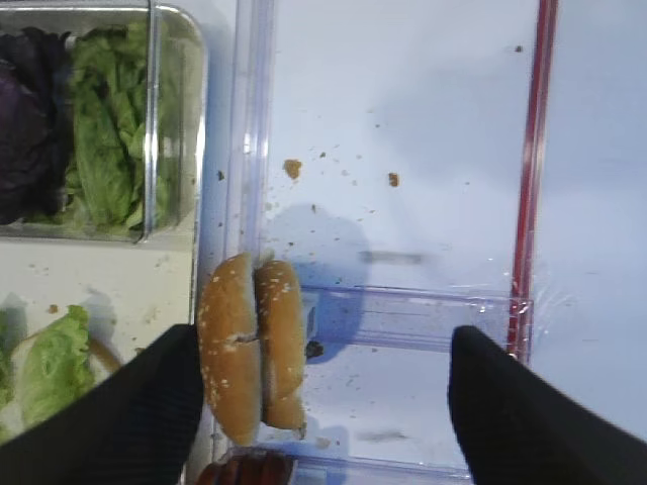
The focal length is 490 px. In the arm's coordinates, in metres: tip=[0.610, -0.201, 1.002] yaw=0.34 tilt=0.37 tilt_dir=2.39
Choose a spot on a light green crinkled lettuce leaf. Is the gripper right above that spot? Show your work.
Light green crinkled lettuce leaf: at (57, 376)
Spot straight below the gripper: (376, 264)
Gap right in the image ≈ -0.186 m
Gap up in the image ≈ -0.066 m
Image right, in the arm's axes = (cos(yaw), sin(yaw)) = (cos(0.34), sin(0.34)) = (0.943, 0.333)
Image up, in the arm's axes = (-sin(yaw), cos(yaw)) = (-0.333, 0.943)
Move = gap right · image right + gap up · image up = -0.186 · (0.943, 0.333) + (-0.066) · (-0.333, 0.943) = (-0.153, -0.124) m
Target = tip + move = (0.610, -0.201) + (-0.153, -0.124) = (0.457, -0.325) m
Length of the move = √((-0.153)² + (-0.124)²) = 0.197 m
Lined up (within 0.02 m)? 0.197 ≥ 0.02, so no
